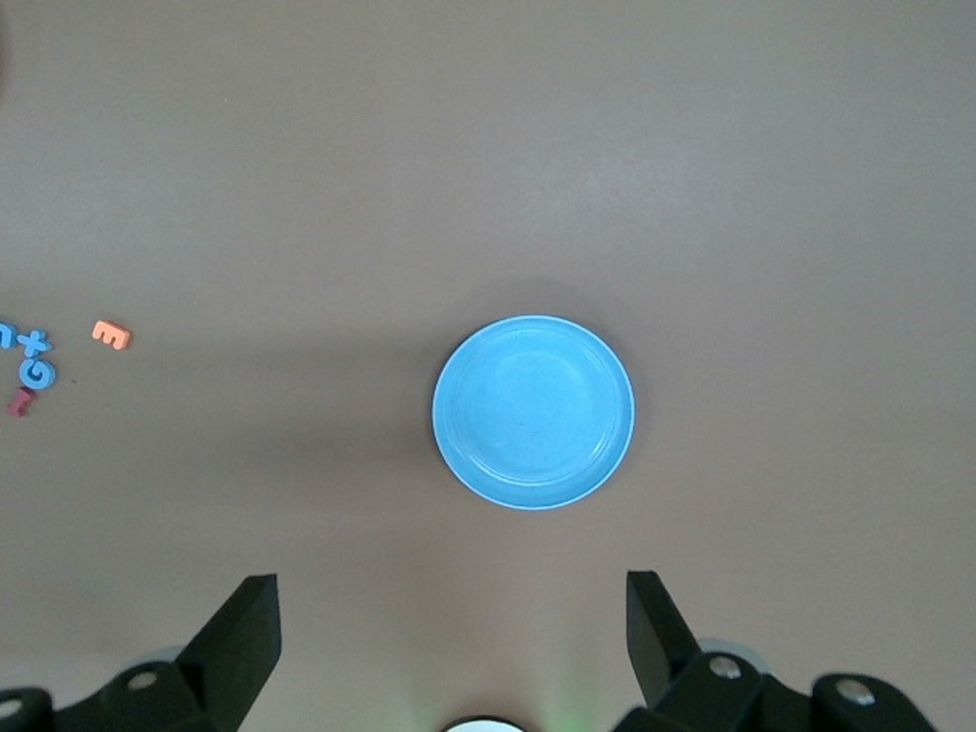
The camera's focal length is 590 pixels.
Q: How far ahead of the fingertips is the blue plate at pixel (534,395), measured along the gripper's pointing direction? Answer in millimeters. Number only.
A: 429
Q: side-to-side offset of the blue plate from fingertips
Answer in millimeters.
A: right: 58
